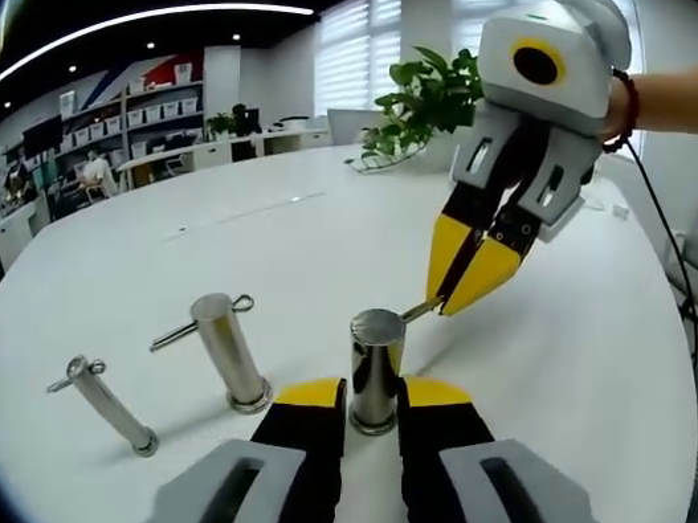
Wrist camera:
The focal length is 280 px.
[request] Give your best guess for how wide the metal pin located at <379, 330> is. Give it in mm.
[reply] 17 mm wide.
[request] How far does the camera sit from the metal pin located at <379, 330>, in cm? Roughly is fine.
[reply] Depth: 9 cm.
